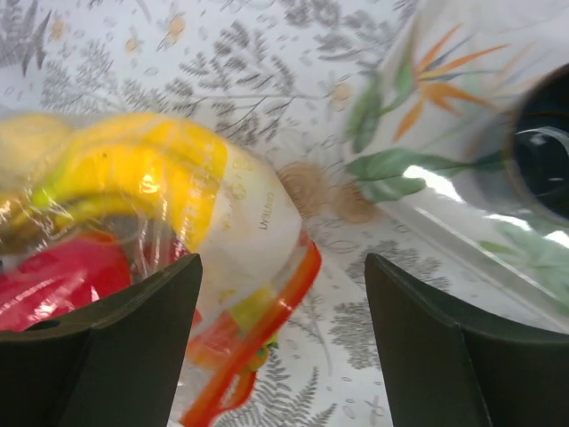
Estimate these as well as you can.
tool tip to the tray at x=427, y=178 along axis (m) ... 0.08
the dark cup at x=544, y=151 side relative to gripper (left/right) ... right
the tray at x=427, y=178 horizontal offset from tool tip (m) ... right: 0.09
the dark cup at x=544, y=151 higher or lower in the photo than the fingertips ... higher
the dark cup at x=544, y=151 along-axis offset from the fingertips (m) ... 0.06
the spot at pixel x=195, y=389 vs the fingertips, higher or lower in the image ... lower
